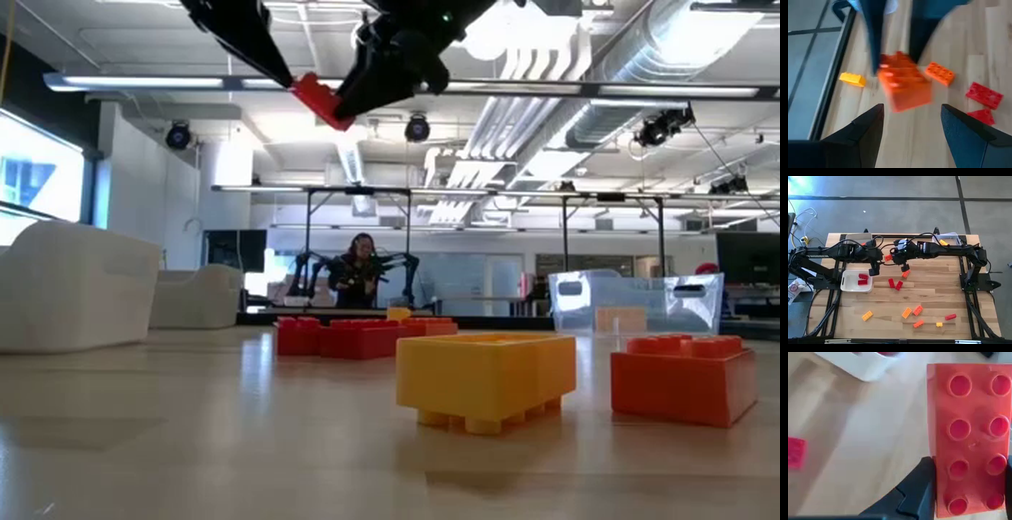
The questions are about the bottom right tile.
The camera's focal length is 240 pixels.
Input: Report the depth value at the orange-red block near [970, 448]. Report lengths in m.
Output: 0.090 metres
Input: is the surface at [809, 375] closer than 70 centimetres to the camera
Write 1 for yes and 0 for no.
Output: 1
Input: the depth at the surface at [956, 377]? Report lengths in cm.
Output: 8.5 centimetres
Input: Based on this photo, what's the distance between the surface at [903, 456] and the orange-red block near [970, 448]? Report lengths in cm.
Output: 25.1 centimetres
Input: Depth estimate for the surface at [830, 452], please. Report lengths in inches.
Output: 12.0 inches
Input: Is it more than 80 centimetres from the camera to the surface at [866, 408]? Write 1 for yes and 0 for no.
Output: 0
